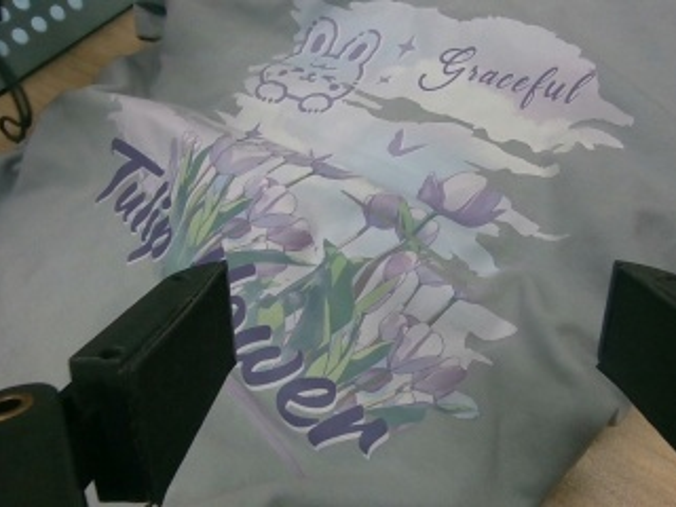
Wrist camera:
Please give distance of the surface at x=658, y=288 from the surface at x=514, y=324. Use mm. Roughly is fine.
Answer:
roughly 78 mm
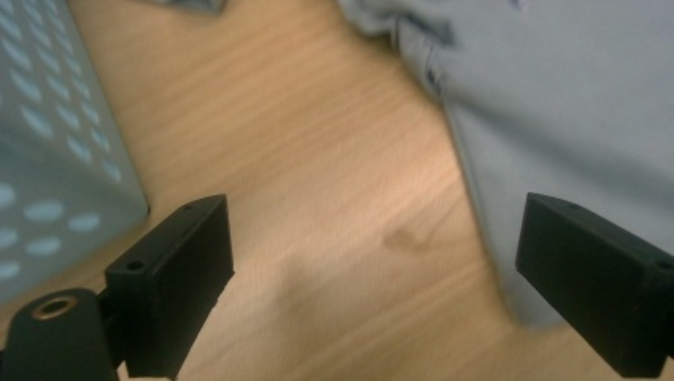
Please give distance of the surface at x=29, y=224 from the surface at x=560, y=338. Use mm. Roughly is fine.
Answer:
roughly 179 mm
